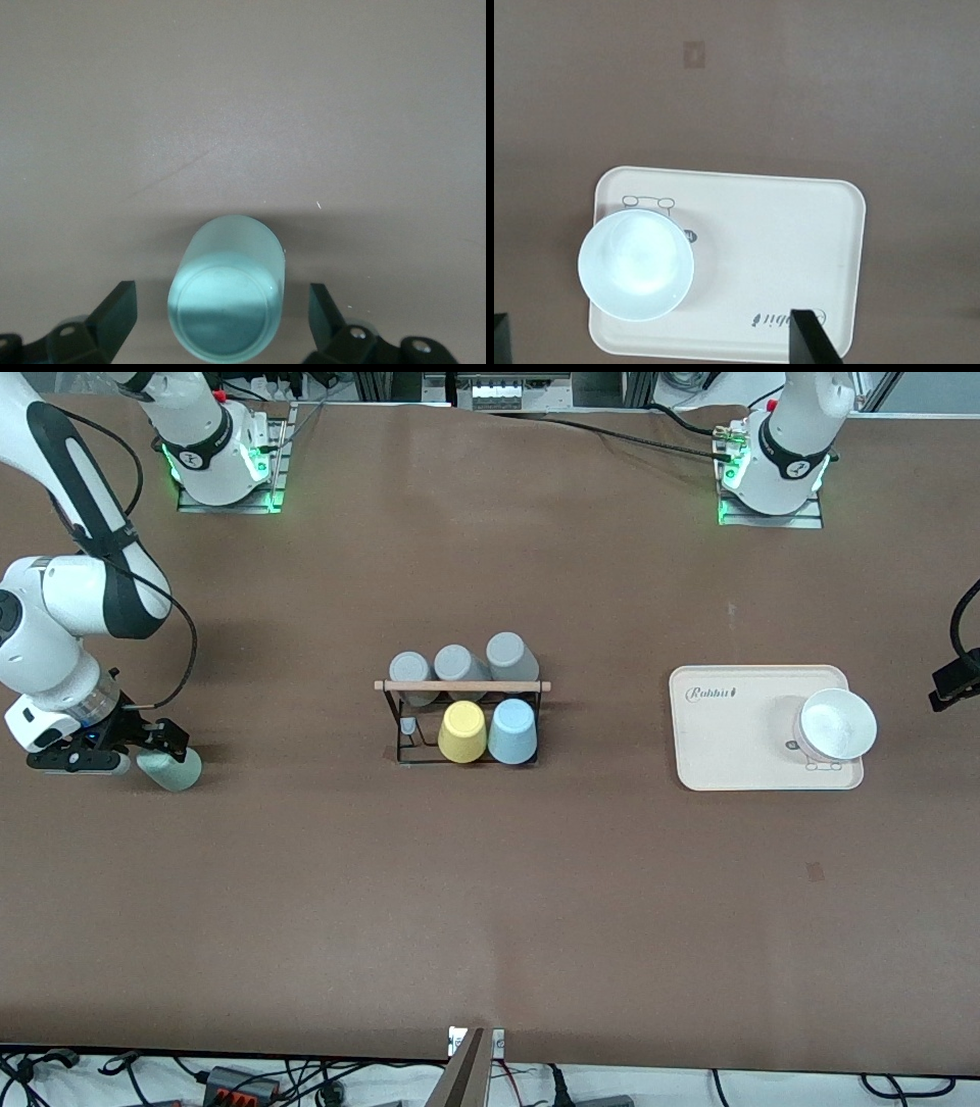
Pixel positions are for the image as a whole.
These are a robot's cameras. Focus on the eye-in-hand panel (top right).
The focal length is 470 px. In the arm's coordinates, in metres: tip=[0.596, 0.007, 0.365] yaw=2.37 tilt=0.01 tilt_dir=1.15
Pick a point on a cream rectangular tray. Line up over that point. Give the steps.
Cream rectangular tray: pixel (775, 260)
Spot straight below the gripper: (672, 166)
Error right in the picture ≈ 0.116 m
Error up in the picture ≈ -0.112 m
Picture right, in the arm's axes = (cos(yaw), sin(yaw)) = (cos(2.37), sin(2.37)) = (-0.717, 0.697)
Picture up, in the arm's axes = (-sin(yaw), cos(yaw)) = (-0.697, -0.717)
Move = error right · picture right + error up · picture up = 0.116 · (-0.717, 0.697) + (-0.112) · (-0.697, -0.717) = (-0.005, 0.161) m
New position = tip + move = (0.596, 0.007) + (-0.005, 0.161) = (0.591, 0.168) m
Length of the move = √((-0.005)² + 0.161²) = 0.161 m
Lined up before moving (within 0.02 m)? 0.161 ≥ 0.02, so no
